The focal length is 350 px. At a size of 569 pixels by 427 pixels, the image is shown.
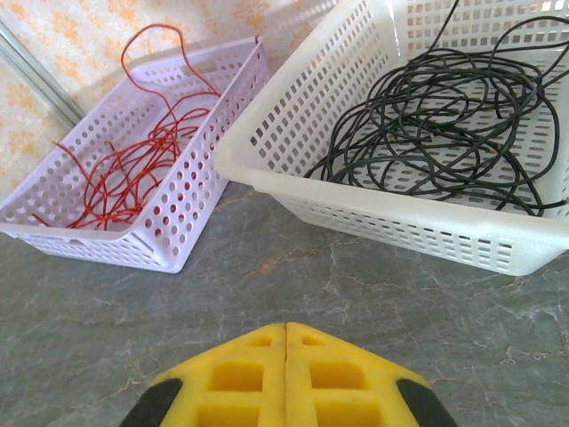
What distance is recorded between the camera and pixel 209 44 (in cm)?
56.6

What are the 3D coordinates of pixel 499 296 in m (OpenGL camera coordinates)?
(0.144, -0.059, -0.235)

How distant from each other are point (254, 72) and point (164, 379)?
0.438 m

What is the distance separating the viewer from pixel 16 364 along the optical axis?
351mm

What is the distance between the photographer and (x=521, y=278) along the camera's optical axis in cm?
23.7

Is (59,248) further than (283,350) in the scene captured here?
Yes

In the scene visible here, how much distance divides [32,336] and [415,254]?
1.313ft

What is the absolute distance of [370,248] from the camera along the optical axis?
0.966 feet

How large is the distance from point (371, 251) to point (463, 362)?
0.105 meters

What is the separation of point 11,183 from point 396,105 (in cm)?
72.9

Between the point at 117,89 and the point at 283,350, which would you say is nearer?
the point at 283,350

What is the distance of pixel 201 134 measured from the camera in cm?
36.3

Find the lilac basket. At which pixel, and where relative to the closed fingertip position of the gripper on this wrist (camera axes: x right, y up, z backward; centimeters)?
(204,196), offset (-9.0, 5.1, -28.2)

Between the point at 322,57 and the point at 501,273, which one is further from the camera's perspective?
the point at 322,57

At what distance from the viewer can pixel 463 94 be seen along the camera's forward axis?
14.03 inches

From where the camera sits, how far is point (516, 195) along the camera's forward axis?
0.880ft

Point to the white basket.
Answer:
(382, 222)

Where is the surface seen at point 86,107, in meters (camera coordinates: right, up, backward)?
(-0.445, 0.228, -0.761)

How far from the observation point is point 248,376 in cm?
7.2
